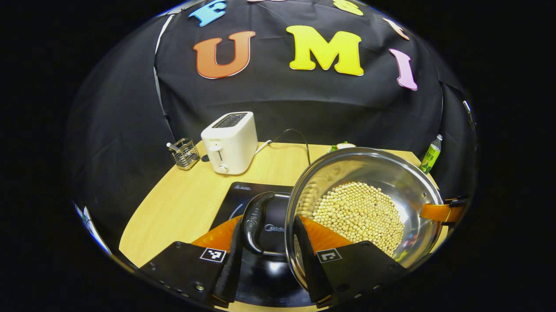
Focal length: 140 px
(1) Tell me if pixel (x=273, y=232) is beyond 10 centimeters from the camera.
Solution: Yes.
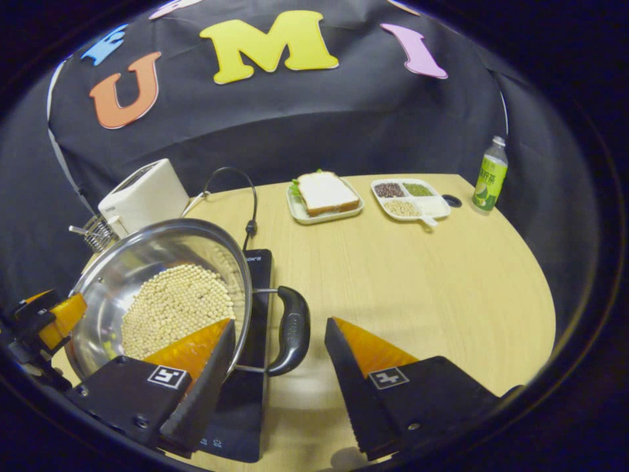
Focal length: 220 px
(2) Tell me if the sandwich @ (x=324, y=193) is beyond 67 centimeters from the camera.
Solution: No.
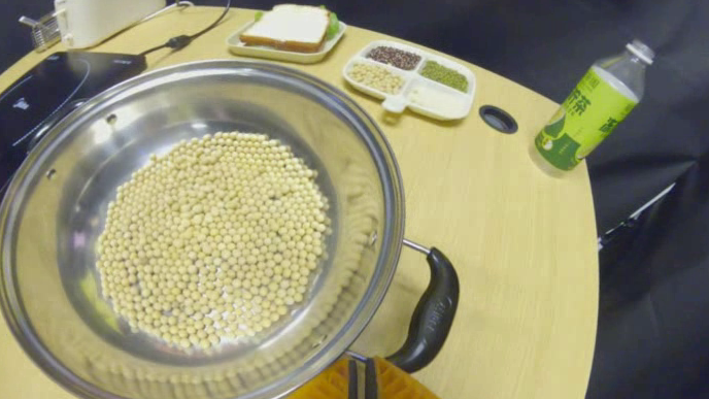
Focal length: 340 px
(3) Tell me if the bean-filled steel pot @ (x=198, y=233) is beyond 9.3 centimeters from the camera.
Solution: Yes.
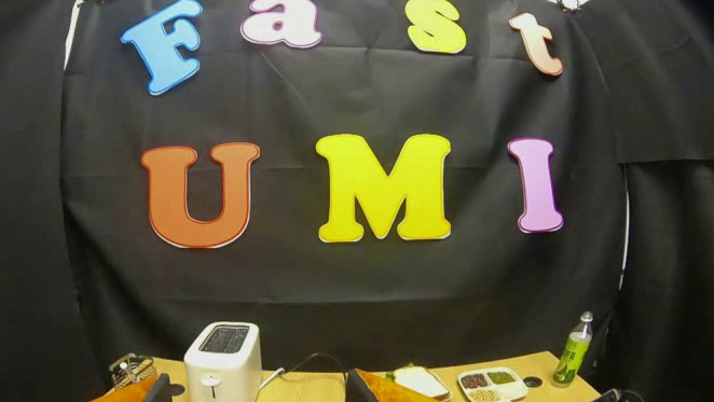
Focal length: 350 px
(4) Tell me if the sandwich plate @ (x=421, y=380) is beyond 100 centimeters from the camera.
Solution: No.
